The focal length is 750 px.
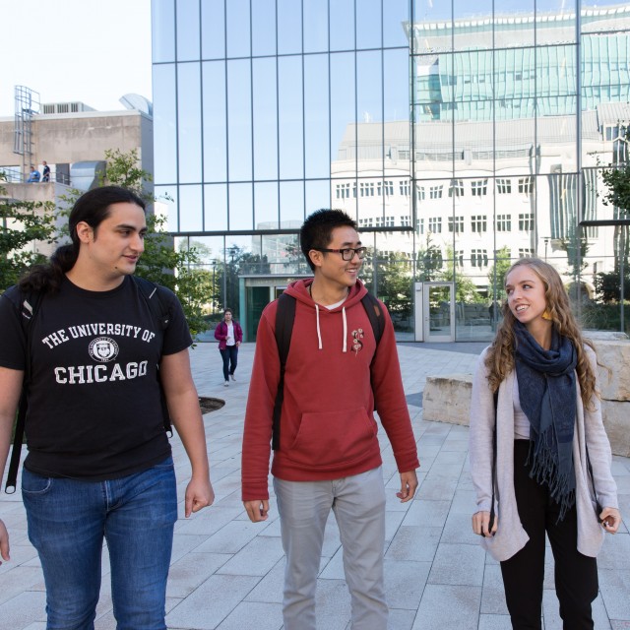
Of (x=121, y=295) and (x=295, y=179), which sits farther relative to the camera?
(x=295, y=179)

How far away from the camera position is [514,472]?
3.01m

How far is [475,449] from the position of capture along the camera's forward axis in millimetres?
3053

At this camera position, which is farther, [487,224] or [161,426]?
[487,224]

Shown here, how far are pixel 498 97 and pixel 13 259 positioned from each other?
21.9 metres

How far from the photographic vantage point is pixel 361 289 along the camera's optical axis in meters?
3.37

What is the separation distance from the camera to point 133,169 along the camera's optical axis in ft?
40.4

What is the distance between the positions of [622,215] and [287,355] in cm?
2747

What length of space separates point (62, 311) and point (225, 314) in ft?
45.9

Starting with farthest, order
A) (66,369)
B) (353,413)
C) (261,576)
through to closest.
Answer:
(261,576) > (353,413) > (66,369)

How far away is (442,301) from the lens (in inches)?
1168

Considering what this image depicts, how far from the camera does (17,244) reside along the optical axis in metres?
12.5

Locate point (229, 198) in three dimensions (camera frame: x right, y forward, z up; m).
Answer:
(-3.37, 29.80, 4.62)

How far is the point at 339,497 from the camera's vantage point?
3.16 m

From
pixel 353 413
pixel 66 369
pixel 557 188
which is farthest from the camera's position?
pixel 557 188

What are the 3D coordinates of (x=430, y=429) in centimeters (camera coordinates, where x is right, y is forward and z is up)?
(152, 990, -151)

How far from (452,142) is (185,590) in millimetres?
26933

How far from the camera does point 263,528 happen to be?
5.68m

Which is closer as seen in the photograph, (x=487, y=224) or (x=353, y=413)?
(x=353, y=413)

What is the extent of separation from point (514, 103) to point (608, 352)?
2319 cm

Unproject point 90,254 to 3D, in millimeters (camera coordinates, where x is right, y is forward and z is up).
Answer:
(-800, 2678, 215)

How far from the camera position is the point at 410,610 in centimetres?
402

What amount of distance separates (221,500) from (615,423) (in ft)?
13.9
